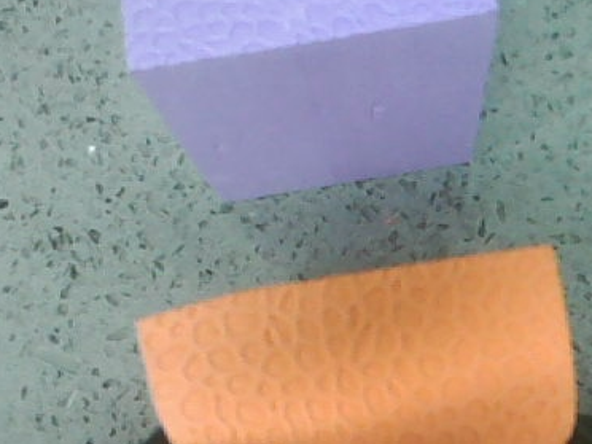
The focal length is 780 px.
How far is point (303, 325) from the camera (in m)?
0.103
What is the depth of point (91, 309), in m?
0.182
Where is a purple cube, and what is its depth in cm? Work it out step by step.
Position in the image: (299, 64)
Endpoints: (132, 72), (486, 72)
Apparent size = 486 - 132 = 354 px
Physical size ~ 6.0 cm
Depth = focal length * physical size / apparent size = 780 * 6.0 / 354 = 13.2 cm
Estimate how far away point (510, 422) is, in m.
0.105
